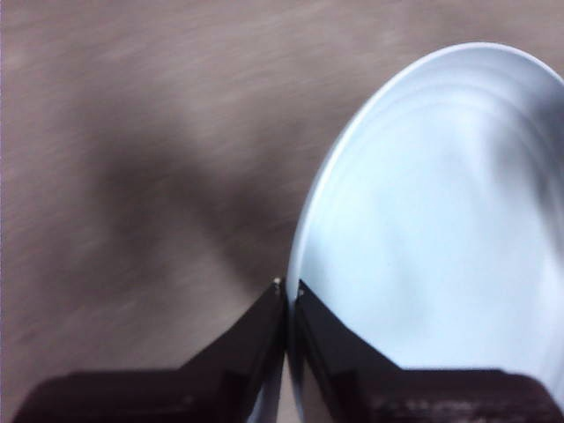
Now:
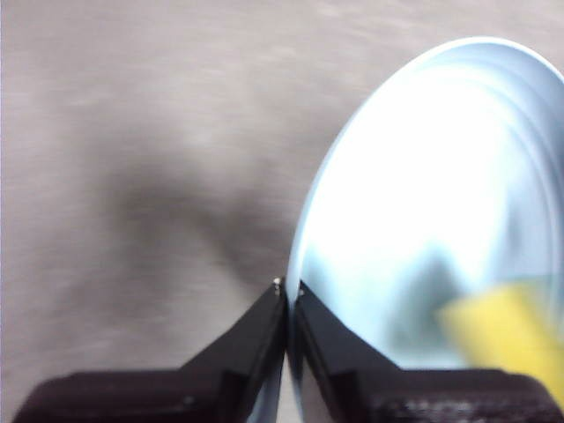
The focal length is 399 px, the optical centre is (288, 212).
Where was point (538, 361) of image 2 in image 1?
out of view
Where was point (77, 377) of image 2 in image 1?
on the gripper
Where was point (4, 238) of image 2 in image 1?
[36, 194]
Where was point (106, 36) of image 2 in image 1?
out of view
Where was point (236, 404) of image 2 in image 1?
on the gripper
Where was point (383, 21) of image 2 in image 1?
out of view
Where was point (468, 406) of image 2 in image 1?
on the gripper
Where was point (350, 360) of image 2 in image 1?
on the gripper
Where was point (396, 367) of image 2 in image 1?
on the gripper
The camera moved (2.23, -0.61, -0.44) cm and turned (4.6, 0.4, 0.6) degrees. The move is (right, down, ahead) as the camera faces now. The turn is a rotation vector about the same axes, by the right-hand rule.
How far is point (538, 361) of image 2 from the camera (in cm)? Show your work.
Match in image 1: out of view, so can't triangulate
Estimated depth ≈ 18.8 cm
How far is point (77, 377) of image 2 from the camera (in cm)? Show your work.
Match in image 1: it moves with the camera, so can't triangulate
Estimated depth ≈ 5.7 cm
